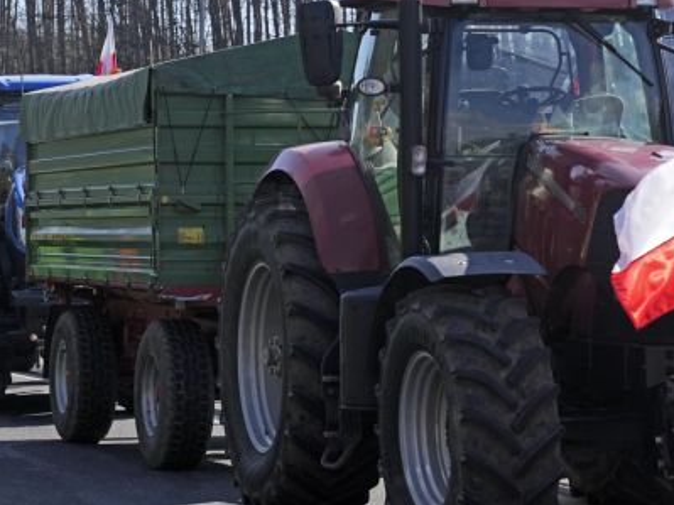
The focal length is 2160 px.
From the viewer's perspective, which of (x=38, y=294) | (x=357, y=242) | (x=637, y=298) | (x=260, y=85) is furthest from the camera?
(x=38, y=294)

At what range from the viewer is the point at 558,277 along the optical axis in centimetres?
1010

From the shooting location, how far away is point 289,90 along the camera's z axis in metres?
14.4

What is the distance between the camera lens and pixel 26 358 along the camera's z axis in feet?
62.5

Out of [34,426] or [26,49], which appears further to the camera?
[26,49]

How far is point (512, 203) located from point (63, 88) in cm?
688

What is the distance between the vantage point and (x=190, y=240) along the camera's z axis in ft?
46.5

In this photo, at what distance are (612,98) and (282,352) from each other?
2.20 m

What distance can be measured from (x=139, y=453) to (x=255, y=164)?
2.44 meters

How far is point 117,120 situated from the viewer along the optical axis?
48.9 feet

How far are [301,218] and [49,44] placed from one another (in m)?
54.6

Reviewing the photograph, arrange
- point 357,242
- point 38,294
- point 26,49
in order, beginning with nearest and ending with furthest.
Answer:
point 357,242, point 38,294, point 26,49

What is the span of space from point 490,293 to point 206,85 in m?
4.98

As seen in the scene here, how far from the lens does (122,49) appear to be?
201 ft

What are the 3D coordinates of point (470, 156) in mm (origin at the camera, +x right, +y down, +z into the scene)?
(654, -473, 10623)

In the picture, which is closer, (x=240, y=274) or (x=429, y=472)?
(x=429, y=472)

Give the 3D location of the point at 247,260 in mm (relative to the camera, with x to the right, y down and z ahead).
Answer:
(-506, 48, 12189)

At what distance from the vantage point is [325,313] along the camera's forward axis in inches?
444

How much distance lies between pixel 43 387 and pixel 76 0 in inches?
1682

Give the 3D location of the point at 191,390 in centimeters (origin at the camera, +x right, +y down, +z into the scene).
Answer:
(-94, 89, 1392)

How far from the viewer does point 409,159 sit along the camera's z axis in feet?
34.7

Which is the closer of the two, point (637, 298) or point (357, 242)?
point (637, 298)

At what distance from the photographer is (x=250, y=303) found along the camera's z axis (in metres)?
12.4
